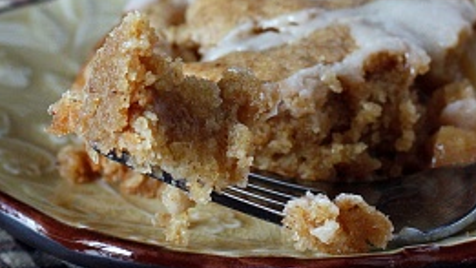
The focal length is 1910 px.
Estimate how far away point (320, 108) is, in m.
0.391
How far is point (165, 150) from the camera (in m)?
0.365
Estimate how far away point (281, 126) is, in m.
0.389
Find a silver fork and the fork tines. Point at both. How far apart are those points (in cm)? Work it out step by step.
Silver fork: pixel (469, 185), depth ~ 38.9 cm
Fork tines: pixel (238, 197), depth ~ 38.0 cm
Offset in the image plane ~ 4.7 cm
Depth offset = 38.9 - 38.0 = 0.9 cm
Distance = sqrt(offset in the image plane**2 + depth offset**2) = sqrt(4.7**2 + 0.9**2) = 4.8 cm
